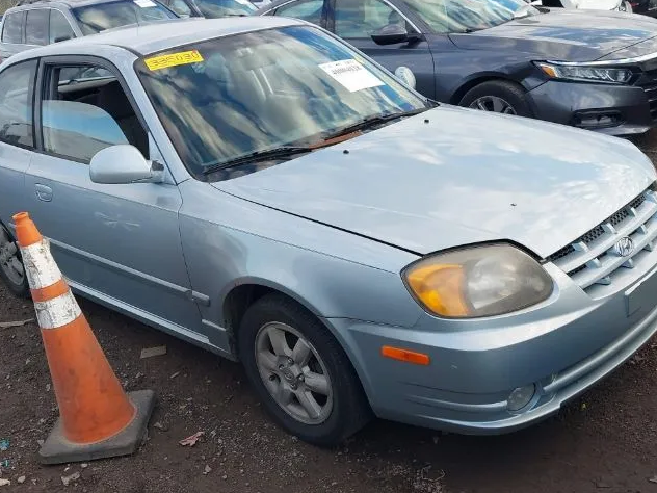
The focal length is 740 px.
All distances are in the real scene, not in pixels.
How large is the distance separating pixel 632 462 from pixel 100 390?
2308mm

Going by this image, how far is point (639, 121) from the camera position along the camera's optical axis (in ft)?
19.3

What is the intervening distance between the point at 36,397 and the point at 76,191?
114cm

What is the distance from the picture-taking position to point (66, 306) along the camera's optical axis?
10.9 ft

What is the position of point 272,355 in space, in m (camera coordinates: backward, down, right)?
(-3.14, 0.47, -0.24)

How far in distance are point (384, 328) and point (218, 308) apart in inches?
36.4

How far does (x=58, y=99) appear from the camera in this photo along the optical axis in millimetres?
4067

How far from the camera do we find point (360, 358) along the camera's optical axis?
269cm

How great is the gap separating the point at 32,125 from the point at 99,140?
0.71 m

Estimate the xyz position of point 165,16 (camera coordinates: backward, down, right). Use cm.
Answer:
(-1068, -332, -235)

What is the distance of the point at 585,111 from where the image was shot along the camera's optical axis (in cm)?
580

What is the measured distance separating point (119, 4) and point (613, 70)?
7.35 metres

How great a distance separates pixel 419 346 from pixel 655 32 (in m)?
5.03

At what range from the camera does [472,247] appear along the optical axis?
257cm

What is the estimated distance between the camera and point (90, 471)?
10.6 ft

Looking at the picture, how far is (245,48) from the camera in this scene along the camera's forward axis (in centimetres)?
384

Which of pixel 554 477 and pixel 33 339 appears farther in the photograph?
pixel 33 339

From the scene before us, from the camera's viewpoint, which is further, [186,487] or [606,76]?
[606,76]

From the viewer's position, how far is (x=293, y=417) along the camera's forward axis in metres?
3.17

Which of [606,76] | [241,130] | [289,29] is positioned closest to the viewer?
[241,130]

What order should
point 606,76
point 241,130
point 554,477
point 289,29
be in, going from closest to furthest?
point 554,477 < point 241,130 < point 289,29 < point 606,76

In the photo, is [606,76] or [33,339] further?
[606,76]

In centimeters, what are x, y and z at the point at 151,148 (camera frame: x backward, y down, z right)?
(-336, -45, -81)
